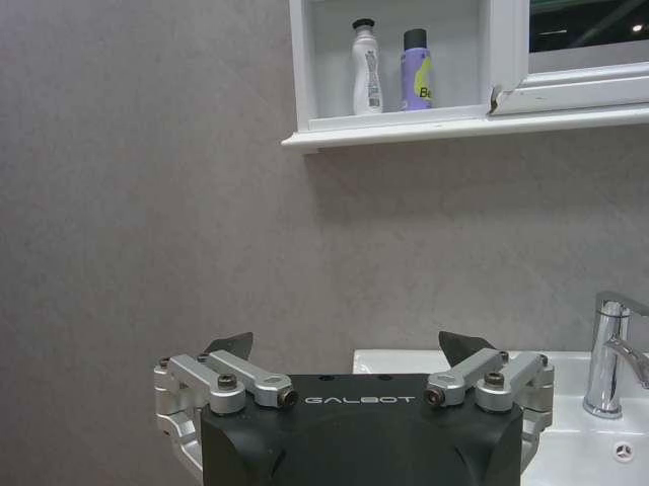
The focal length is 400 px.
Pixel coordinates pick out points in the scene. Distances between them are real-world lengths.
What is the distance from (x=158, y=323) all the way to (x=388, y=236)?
0.501m

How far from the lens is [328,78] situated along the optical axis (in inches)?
26.42

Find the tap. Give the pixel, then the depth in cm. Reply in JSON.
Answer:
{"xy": [613, 355], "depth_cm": 57.4}

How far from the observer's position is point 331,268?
72.2 cm

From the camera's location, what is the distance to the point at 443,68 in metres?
0.638

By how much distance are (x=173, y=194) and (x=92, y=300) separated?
304 mm

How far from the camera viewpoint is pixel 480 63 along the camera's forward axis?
60.7 centimetres

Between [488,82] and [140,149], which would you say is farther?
[140,149]

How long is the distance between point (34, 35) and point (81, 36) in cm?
10.2

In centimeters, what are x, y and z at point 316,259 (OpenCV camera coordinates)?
(-1.7, 1.9, 72.4)

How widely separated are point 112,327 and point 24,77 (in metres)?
0.531

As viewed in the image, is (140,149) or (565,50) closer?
(565,50)

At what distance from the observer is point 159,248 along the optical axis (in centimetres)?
78.3

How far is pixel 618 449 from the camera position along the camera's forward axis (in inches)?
22.02

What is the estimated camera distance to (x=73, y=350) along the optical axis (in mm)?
867

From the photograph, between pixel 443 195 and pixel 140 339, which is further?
pixel 140 339

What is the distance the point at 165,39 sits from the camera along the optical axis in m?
0.712

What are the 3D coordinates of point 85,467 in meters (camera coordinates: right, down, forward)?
(-0.566, 0.514, 0.924)
